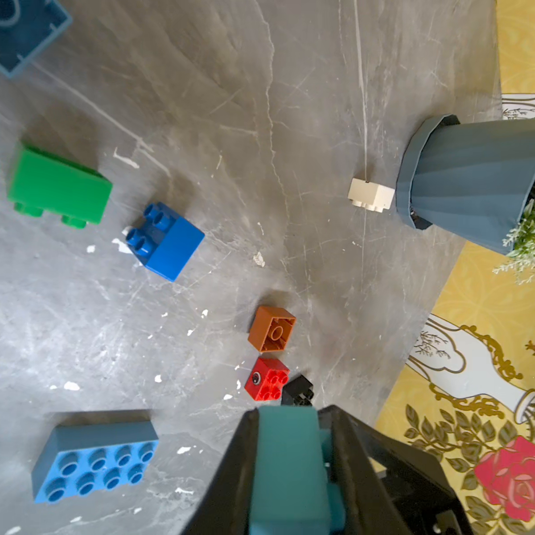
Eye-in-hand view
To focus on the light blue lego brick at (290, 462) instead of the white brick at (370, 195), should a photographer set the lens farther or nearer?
nearer

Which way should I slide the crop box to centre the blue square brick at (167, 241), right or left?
left

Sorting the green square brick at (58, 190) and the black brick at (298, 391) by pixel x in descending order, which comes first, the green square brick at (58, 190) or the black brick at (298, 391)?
the black brick

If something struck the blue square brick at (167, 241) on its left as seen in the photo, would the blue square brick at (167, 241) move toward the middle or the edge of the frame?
the middle

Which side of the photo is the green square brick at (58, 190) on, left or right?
left

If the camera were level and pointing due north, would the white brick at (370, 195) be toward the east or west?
east

